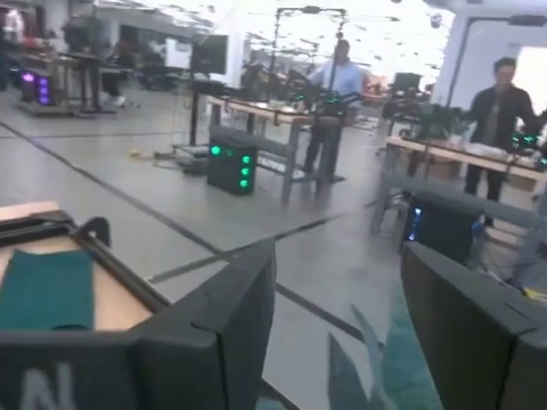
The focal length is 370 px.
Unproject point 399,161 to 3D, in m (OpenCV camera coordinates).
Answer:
(1.080, -0.375, 3.079)

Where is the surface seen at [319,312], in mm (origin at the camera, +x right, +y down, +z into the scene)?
(248, 568, 1943)

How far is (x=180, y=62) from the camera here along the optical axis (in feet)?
15.579

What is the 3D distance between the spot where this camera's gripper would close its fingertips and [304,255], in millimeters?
2435

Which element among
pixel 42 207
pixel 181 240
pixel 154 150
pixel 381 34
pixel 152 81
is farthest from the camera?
pixel 152 81

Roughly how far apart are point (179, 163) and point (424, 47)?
8.845 ft

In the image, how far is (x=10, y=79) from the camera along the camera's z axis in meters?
4.701

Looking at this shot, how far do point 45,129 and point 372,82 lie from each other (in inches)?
141.60

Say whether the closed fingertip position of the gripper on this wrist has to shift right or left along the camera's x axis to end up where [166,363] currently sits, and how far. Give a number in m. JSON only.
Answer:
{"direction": "left", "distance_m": 0.032}

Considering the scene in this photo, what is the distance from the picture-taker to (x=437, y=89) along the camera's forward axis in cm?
332.4

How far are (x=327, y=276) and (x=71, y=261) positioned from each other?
182.2cm

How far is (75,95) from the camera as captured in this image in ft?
15.582

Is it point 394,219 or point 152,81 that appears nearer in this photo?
point 394,219

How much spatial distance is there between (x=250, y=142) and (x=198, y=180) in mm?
709

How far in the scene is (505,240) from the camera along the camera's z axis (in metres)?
2.852

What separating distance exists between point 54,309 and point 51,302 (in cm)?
2.0

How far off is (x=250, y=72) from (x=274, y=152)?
2.897 feet

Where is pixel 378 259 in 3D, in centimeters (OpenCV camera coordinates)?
(75.4, 38.5, 258.1)

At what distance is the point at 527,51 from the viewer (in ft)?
9.434

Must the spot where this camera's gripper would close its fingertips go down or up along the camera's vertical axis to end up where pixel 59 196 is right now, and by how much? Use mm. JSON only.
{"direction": "up", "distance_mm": 84}

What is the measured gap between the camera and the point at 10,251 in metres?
0.674

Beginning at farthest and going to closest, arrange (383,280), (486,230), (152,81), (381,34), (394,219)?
(152,81), (381,34), (394,219), (486,230), (383,280)

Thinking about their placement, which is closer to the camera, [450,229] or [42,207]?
[42,207]

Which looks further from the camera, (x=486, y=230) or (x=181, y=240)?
(x=486, y=230)

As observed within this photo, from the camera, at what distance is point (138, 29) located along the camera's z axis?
4601mm

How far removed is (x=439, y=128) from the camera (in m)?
2.930

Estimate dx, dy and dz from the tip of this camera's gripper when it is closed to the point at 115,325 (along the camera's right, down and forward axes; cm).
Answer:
(-23.3, 14.7, 41.4)
